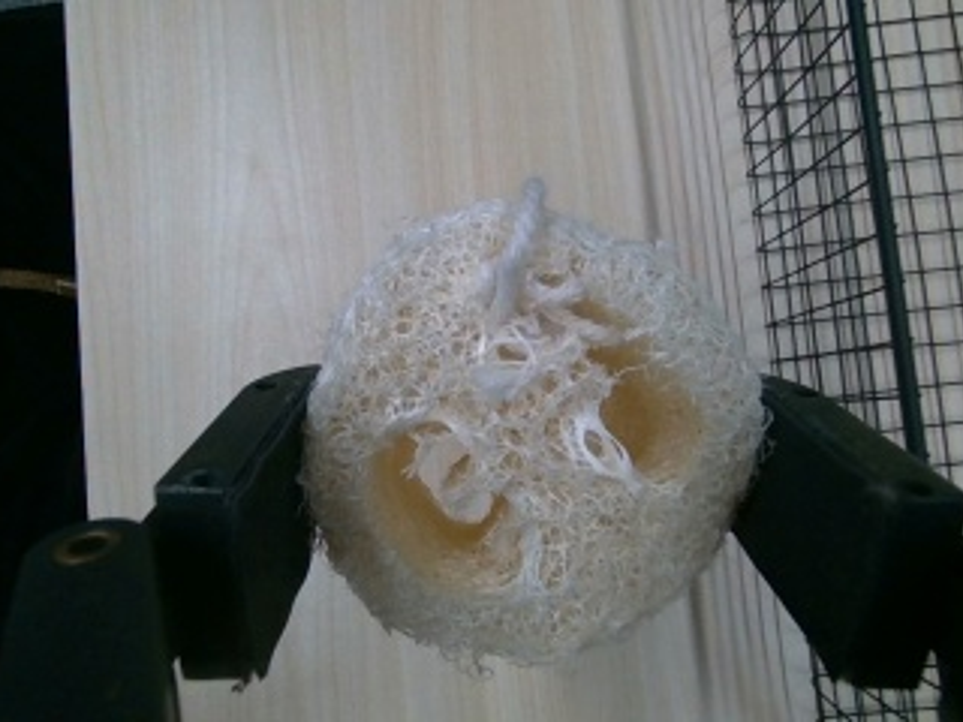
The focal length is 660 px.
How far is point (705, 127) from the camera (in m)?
0.232
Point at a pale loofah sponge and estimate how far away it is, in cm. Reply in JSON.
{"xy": [534, 431], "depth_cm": 6.9}
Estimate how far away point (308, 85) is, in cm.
23.9
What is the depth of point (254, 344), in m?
0.232
